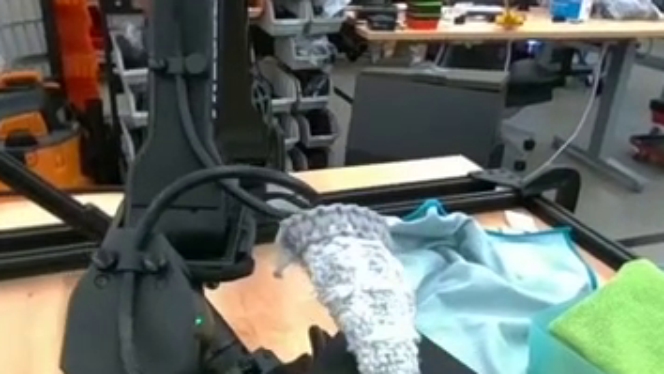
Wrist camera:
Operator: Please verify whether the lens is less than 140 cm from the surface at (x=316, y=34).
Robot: Nope.
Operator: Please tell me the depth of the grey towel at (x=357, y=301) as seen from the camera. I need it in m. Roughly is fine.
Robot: Approximately 0.09 m.
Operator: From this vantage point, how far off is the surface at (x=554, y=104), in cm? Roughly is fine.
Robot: Approximately 376 cm.
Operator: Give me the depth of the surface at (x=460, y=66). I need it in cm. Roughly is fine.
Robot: Approximately 258 cm.
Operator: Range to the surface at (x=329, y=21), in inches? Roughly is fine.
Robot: Approximately 89 in.
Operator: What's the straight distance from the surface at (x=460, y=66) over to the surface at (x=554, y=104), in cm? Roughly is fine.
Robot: Approximately 143 cm.
